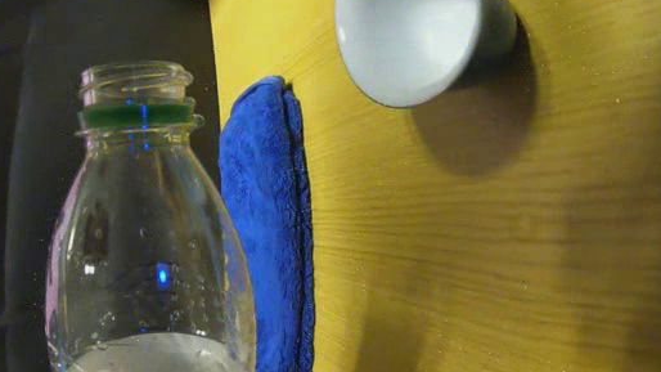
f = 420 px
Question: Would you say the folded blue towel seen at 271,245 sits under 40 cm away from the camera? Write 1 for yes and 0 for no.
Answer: 1

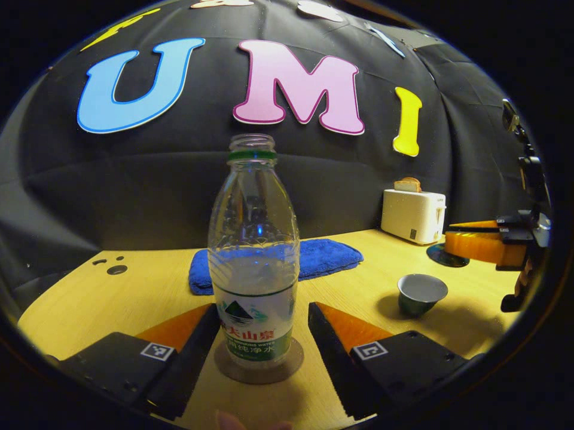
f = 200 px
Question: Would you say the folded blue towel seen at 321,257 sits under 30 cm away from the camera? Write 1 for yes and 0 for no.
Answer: 0

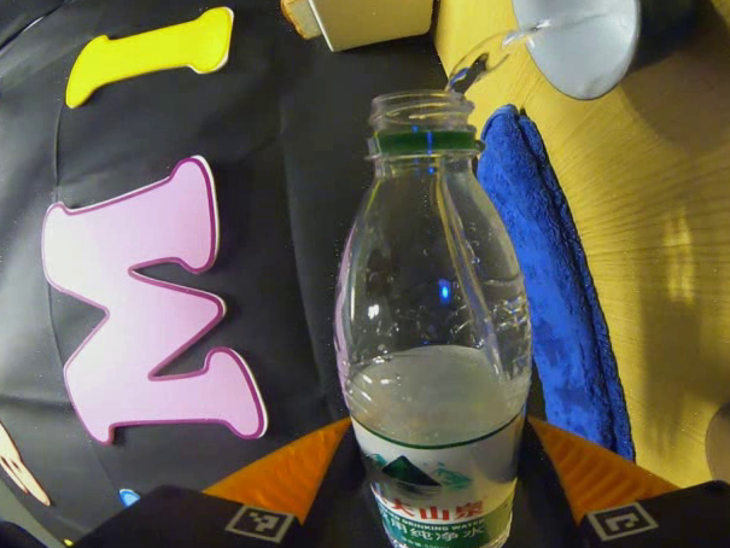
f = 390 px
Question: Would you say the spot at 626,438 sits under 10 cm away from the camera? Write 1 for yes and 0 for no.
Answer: 0

